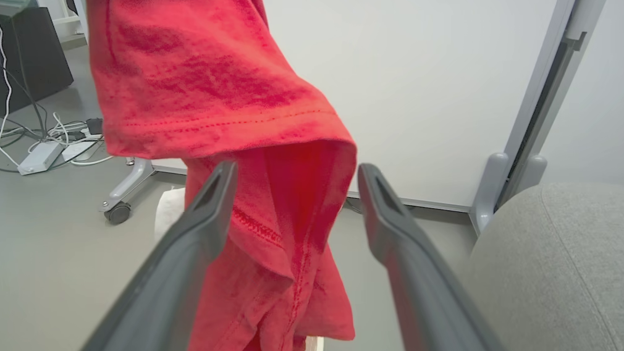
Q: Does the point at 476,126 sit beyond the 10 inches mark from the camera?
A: yes
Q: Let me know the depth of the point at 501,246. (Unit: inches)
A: By my estimate, the point at 501,246 is 16.5 inches from the camera.
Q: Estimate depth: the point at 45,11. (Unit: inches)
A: The camera sees the point at 45,11 at a depth of 58.2 inches.
